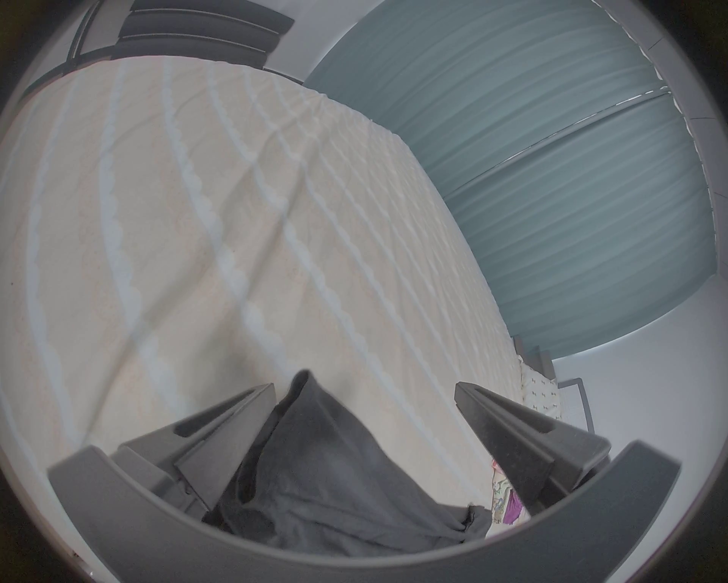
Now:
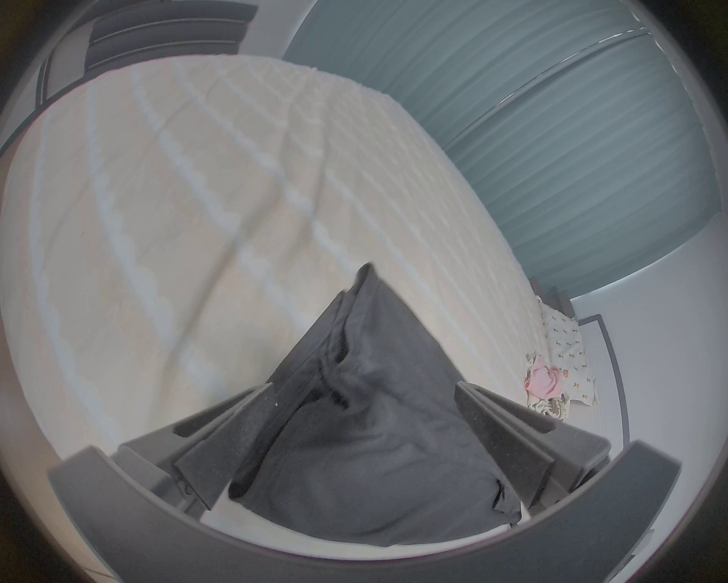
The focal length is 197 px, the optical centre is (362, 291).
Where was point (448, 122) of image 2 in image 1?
[454, 172]
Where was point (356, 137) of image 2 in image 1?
[345, 181]
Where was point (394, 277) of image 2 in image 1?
[347, 377]
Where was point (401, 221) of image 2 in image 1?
[375, 295]
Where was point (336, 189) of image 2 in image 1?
[293, 254]
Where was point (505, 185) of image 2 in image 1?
[500, 242]
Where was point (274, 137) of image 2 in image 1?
[232, 175]
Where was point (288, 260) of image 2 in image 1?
[198, 364]
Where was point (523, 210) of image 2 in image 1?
[515, 269]
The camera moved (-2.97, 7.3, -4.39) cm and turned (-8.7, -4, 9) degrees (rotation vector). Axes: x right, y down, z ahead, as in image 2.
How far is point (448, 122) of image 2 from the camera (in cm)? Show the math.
In image 1: (454, 172)
Lens distortion: too large to triangulate
Depth ≈ 102.3 cm
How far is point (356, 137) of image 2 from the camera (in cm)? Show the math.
In image 1: (345, 181)
Lens distortion: too large to triangulate
Depth ≈ 32.9 cm
